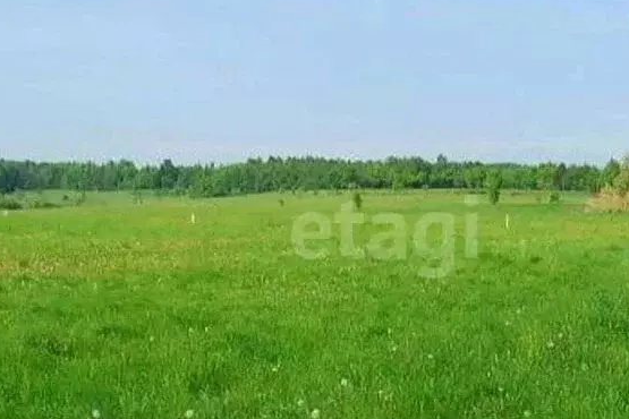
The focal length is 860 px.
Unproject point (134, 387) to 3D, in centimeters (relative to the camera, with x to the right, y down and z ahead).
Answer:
(-193, 193, 939)

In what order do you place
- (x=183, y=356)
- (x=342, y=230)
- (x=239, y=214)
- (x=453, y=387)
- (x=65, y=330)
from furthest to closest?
(x=239, y=214) → (x=342, y=230) → (x=65, y=330) → (x=183, y=356) → (x=453, y=387)

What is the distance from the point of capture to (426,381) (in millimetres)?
9344

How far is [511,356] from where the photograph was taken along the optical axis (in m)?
10.7

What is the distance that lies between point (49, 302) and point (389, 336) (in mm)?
6816

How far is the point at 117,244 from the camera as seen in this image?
1332 inches

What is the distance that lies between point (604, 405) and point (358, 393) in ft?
8.27

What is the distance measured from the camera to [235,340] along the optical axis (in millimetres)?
11824

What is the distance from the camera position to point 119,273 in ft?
69.5

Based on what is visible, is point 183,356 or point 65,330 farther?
point 65,330

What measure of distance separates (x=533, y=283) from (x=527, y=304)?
125 inches

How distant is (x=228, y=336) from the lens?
1202cm

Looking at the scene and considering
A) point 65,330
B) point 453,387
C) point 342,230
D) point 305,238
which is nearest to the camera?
point 453,387

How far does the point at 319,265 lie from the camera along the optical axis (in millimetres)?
22565

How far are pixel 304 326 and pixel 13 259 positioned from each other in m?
15.5

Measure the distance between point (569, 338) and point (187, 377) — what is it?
17.5 ft

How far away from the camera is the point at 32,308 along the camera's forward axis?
15090mm

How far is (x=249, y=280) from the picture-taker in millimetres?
19178

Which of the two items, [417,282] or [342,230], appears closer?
[417,282]

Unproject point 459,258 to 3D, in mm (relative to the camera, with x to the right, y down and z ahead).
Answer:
(4092, 1394, 23975)

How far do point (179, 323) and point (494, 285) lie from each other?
7245 millimetres

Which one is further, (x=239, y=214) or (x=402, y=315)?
(x=239, y=214)

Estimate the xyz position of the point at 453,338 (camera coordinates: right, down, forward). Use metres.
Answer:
(1.94, 1.80, 11.82)
